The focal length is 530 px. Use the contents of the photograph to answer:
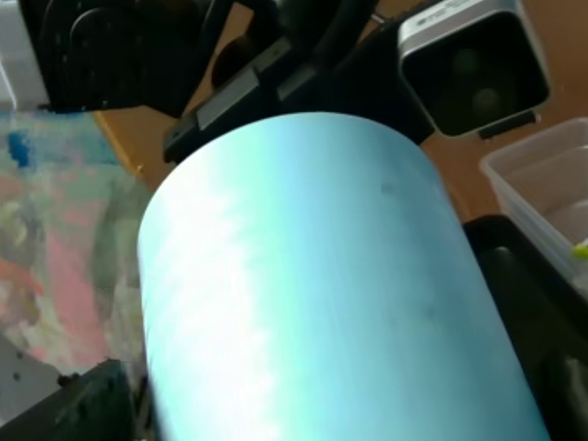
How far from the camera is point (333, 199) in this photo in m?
0.09

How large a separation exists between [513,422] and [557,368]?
0.02 meters

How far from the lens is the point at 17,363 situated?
41.0 cm

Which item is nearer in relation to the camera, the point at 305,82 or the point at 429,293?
the point at 429,293

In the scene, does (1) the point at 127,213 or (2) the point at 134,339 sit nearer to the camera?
(1) the point at 127,213

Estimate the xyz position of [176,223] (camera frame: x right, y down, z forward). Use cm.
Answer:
(-2.1, 0.1, 9.8)

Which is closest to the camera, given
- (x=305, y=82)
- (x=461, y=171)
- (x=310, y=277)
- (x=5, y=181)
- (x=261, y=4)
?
(x=310, y=277)

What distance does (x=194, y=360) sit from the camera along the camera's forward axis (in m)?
0.08

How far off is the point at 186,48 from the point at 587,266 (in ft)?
1.08

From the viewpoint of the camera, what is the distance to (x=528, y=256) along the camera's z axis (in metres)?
0.52

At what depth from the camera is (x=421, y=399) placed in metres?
0.07

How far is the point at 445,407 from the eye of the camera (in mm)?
71

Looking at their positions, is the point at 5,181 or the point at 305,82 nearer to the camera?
the point at 305,82

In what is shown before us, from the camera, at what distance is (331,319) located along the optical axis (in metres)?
0.08

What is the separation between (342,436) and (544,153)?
57.9 cm

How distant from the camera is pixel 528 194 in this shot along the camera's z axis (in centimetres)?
58.7

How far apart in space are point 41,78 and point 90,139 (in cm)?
68.2

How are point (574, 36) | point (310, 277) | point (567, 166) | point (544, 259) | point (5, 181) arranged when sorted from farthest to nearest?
point (5, 181) > point (574, 36) > point (567, 166) > point (544, 259) > point (310, 277)

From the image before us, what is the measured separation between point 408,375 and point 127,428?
0.176ft

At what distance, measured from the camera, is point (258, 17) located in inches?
9.59

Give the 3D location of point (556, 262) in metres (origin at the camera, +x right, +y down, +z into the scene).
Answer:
(0.230, 0.037, 0.450)

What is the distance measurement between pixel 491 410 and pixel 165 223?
0.06 meters

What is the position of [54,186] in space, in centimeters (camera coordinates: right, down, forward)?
(-40.3, -5.8, 91.3)
